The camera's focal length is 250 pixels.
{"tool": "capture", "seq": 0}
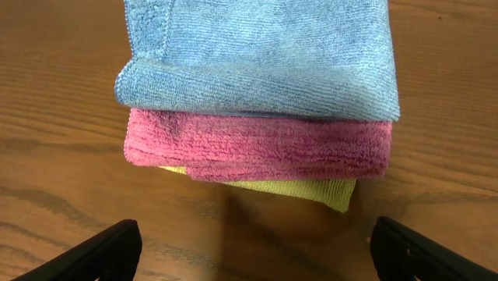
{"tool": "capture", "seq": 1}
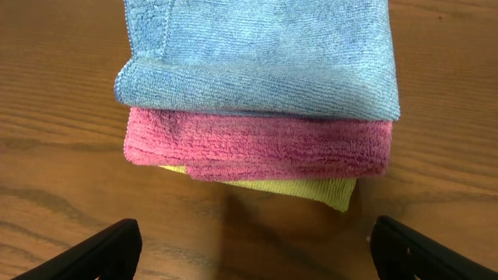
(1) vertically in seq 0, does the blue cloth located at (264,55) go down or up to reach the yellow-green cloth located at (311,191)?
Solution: down
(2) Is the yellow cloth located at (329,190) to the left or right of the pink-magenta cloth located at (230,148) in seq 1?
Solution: right
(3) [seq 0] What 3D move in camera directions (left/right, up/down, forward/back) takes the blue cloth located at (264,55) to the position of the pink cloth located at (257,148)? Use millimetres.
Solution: 4 millimeters left, then 53 millimeters down, then 0 millimeters forward
